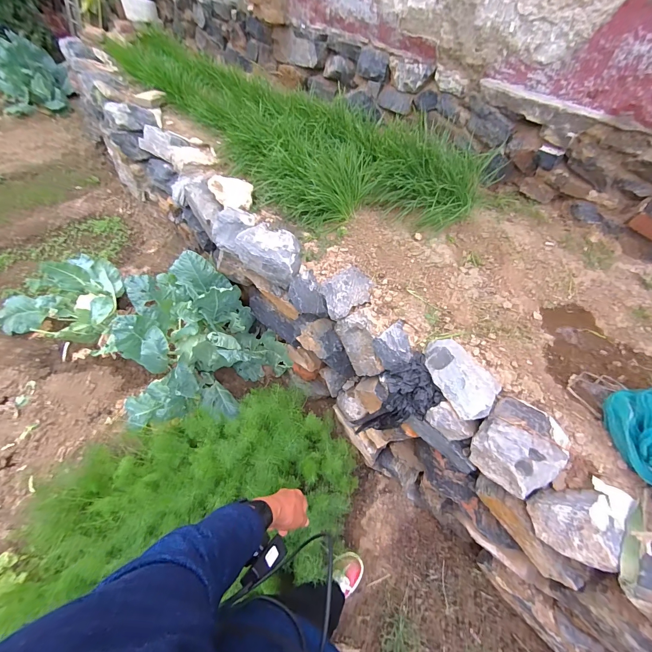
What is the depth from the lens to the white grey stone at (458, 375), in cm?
84.9
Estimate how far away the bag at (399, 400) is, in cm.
94.6
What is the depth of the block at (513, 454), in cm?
80.0
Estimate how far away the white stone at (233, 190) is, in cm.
130.9
